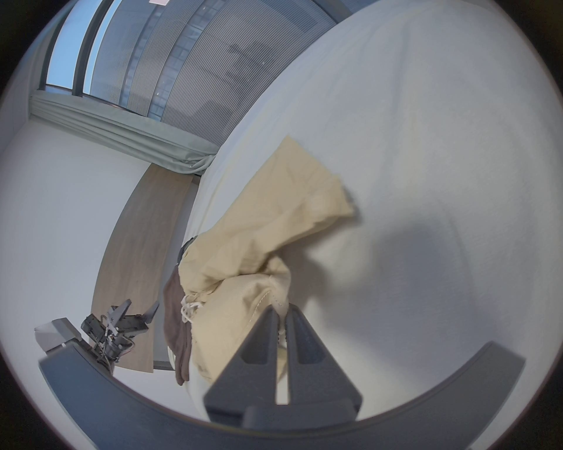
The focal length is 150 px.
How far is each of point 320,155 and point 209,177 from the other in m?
0.889

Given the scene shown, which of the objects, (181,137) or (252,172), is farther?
(181,137)

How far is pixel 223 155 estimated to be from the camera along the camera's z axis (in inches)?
31.48

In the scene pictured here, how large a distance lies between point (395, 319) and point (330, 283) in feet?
0.185

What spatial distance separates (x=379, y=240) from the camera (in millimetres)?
98

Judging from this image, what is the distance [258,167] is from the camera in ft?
1.000

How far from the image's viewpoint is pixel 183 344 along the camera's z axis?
0.333m

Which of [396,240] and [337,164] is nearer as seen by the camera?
[396,240]

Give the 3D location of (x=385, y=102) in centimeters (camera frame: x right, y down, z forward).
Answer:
(11.4, -13.4, 11.4)

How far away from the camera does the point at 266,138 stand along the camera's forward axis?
0.328m

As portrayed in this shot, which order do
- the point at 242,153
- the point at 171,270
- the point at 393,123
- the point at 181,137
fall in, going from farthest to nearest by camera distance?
the point at 181,137 > the point at 171,270 > the point at 242,153 > the point at 393,123

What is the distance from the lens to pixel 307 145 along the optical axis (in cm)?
19.7

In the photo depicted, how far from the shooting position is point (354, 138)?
13.8cm

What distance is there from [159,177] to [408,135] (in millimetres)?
1411

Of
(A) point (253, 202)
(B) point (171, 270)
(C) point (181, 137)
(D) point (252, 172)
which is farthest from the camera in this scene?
(C) point (181, 137)

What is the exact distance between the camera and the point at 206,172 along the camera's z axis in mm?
1073

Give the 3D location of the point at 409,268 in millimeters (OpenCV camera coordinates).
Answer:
(82, 27, 77)

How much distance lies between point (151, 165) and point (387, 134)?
147.7cm

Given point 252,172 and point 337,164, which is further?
point 252,172

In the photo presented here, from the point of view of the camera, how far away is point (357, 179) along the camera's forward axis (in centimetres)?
12.4

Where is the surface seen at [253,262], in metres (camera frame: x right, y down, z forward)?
(-0.024, 0.033, 0.135)

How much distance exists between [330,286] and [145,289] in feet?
3.389

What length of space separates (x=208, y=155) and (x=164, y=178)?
40.0cm
